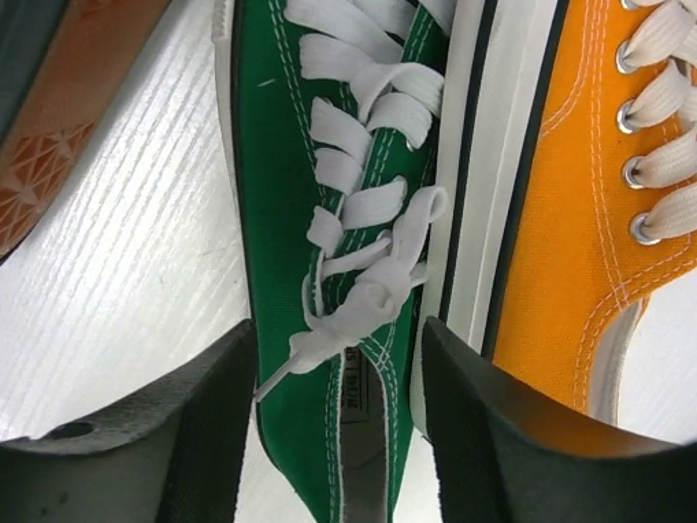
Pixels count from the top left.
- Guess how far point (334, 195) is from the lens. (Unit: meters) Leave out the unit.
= 0.155
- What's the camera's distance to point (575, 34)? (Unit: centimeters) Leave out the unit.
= 14.2
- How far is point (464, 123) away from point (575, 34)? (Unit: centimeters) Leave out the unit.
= 3.6
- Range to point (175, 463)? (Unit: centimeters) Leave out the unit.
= 7.6
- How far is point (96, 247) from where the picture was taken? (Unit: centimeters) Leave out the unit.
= 20.7
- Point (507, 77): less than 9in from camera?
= yes
